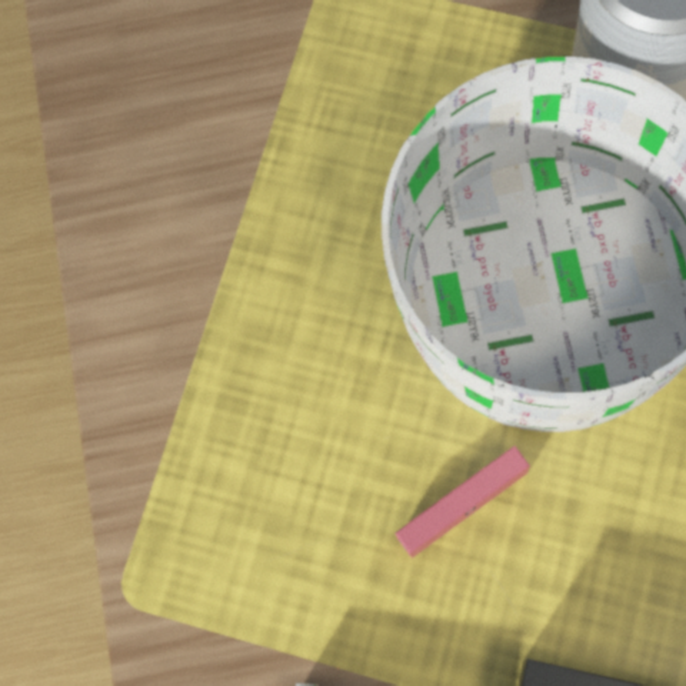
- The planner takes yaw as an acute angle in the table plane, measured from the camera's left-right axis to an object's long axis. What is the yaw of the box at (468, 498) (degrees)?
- 35°
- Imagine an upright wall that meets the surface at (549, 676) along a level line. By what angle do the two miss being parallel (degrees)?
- 90°
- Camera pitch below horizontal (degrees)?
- 74°
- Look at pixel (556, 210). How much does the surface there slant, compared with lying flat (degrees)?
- 0°
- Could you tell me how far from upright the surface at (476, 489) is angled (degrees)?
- 90°
